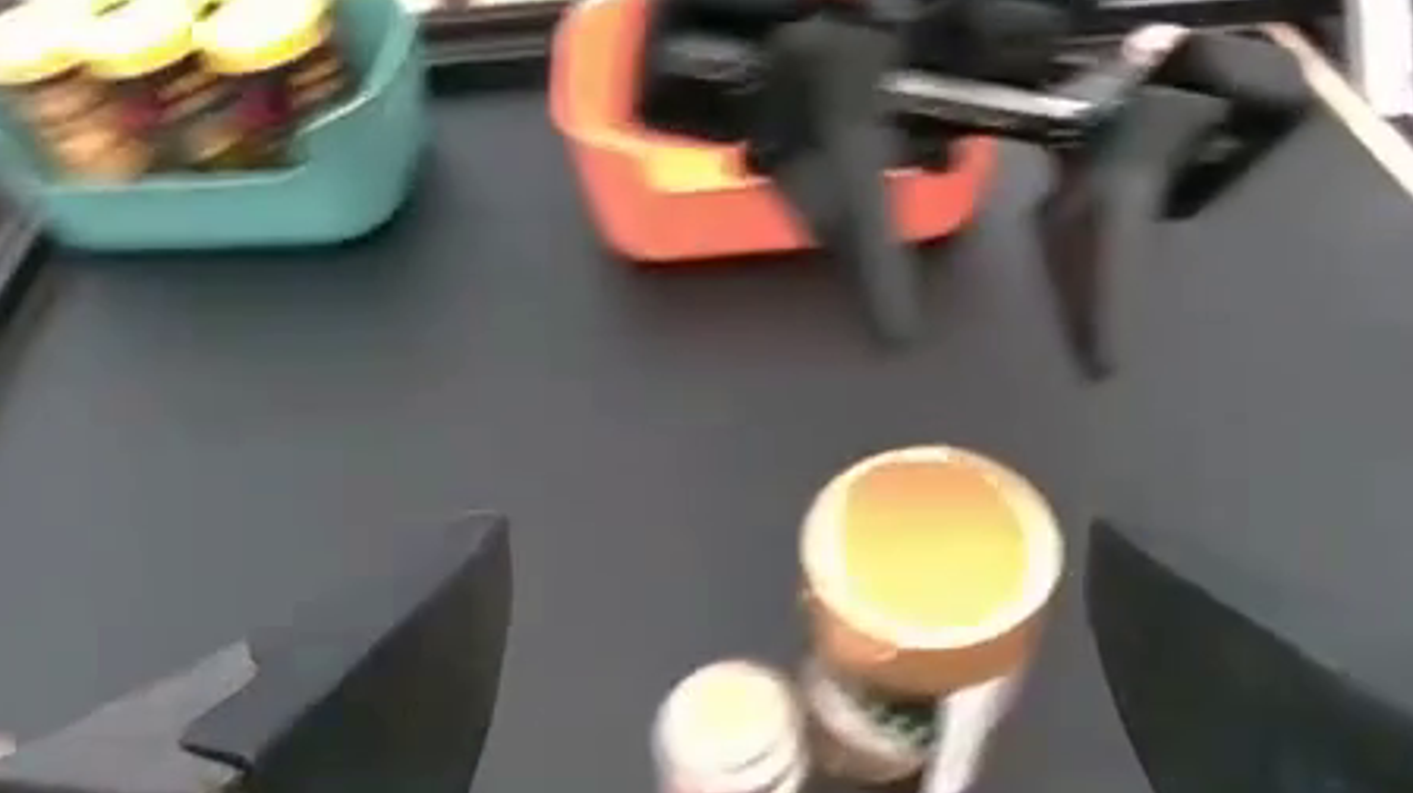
the yellow-lidded jar at (20, 55)-the tan-lidded spice jar at (929, 530) closer to camera:
the tan-lidded spice jar
